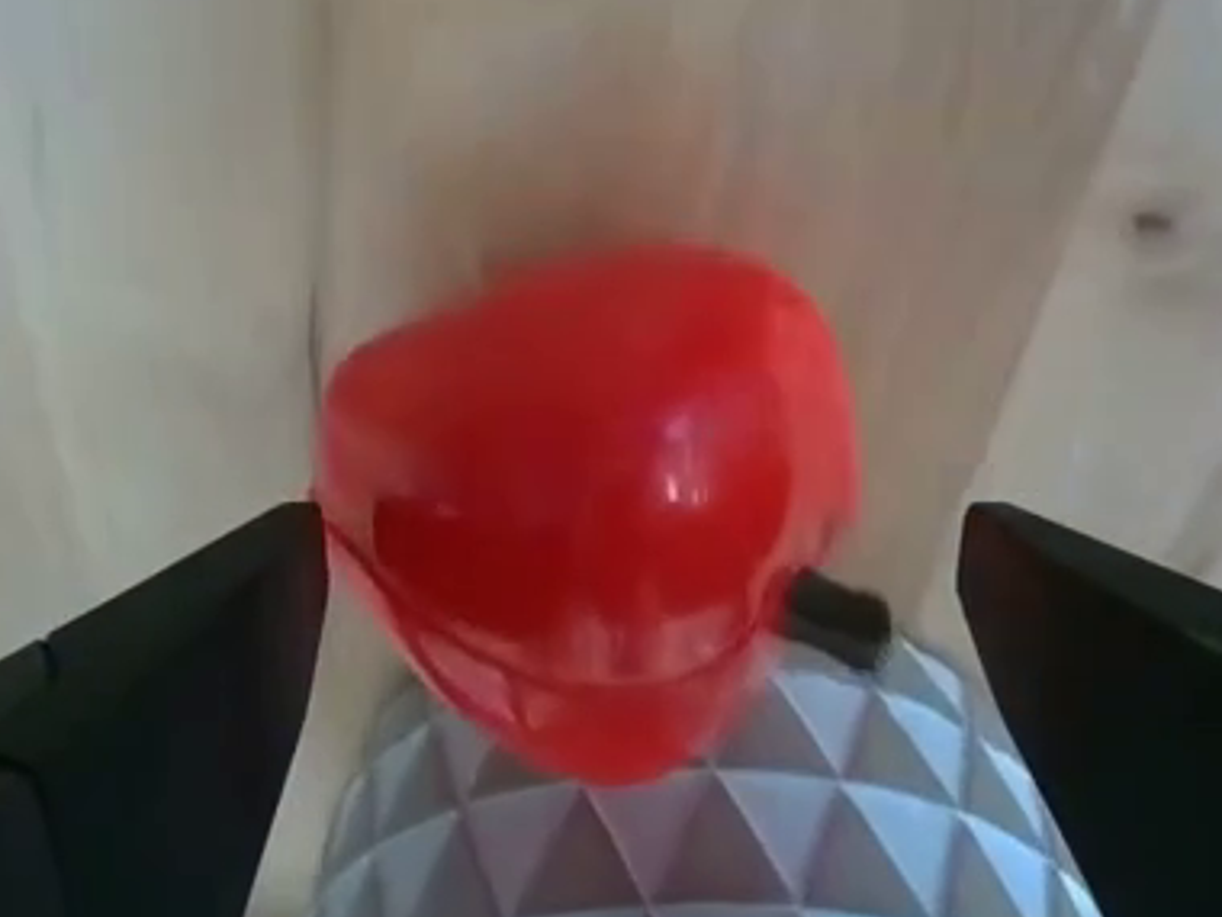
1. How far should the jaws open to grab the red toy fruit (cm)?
Maybe 5.4 cm.
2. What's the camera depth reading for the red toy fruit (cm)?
I'd say 9.5 cm.
